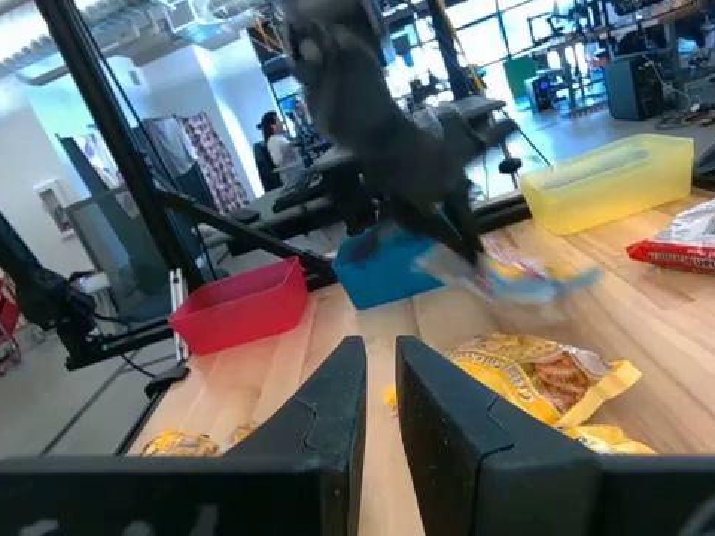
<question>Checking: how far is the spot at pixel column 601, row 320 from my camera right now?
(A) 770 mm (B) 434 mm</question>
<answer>B</answer>
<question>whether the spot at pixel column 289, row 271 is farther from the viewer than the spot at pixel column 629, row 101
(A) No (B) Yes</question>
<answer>A</answer>
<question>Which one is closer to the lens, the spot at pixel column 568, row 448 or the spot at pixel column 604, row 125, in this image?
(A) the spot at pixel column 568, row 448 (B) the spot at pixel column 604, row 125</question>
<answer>A</answer>
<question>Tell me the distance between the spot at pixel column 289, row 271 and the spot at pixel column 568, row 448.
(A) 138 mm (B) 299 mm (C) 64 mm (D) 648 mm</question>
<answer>D</answer>
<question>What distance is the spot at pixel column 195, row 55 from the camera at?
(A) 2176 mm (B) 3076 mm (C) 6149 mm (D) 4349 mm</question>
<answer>D</answer>
